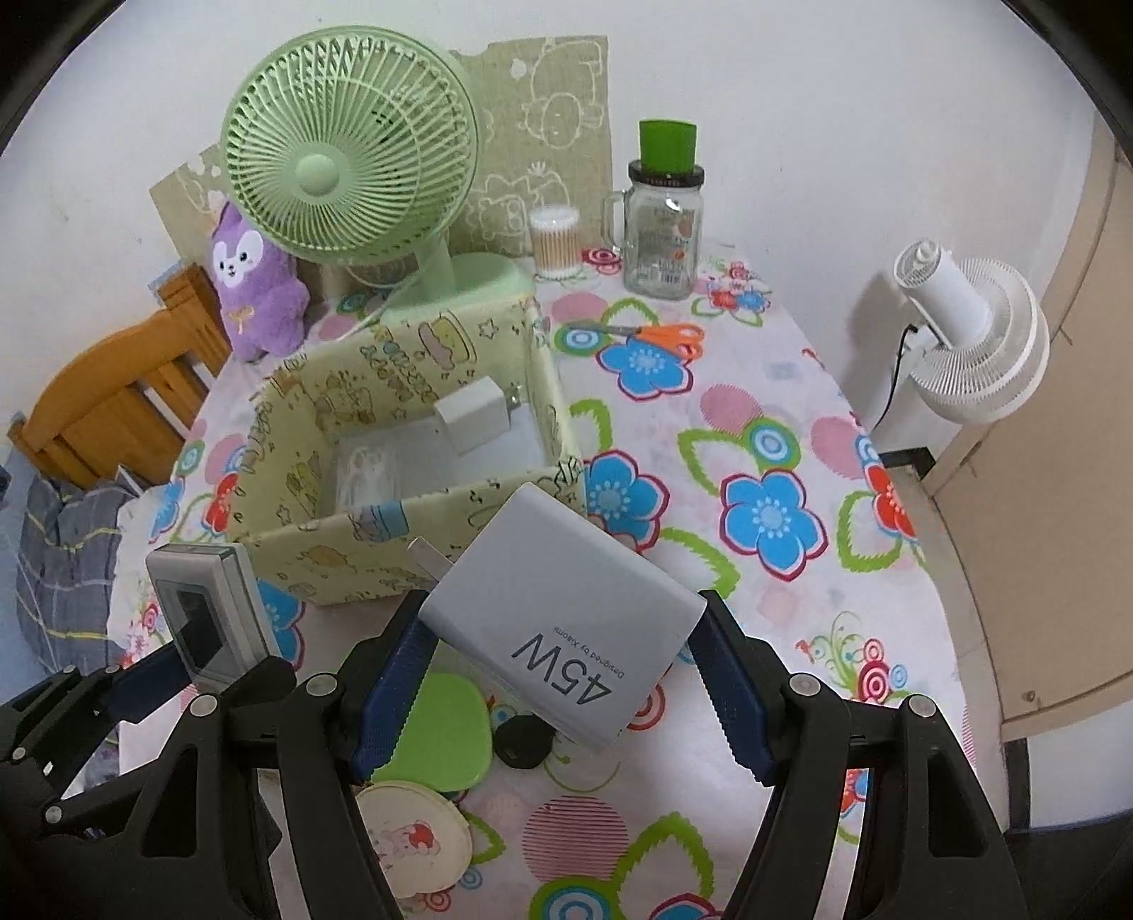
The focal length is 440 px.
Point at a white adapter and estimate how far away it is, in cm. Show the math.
Location: (560, 611)
Endpoints: (491, 676), (595, 526)
Apparent size = √((595 - 491)² + (676 - 526)²) = 183 px
Real size ≈ 4.3 cm
Depth = focal length · real size / apparent size = 440 · 4.3 / 183 = 10.3 cm
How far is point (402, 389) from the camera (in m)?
0.303
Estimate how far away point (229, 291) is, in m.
0.360
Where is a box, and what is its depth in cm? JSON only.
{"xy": [383, 375], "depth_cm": 28.9}
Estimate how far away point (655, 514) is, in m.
0.285
